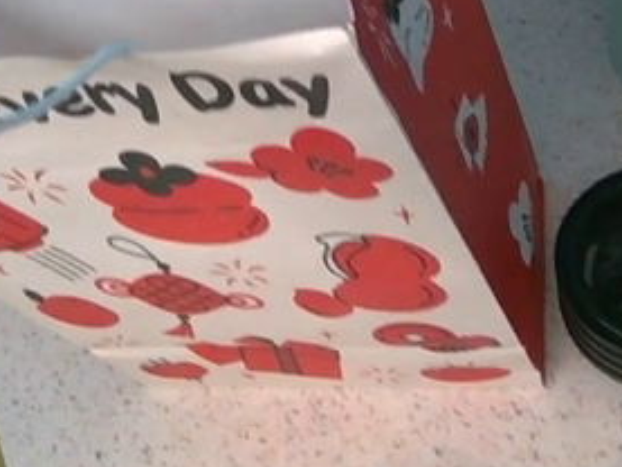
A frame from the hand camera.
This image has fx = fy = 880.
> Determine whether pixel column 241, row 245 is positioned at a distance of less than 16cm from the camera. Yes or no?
no
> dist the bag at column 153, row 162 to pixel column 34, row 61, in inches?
2
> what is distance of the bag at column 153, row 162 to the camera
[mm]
268
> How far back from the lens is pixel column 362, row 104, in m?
0.22
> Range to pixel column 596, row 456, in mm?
384
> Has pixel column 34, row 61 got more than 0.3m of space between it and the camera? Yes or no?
no
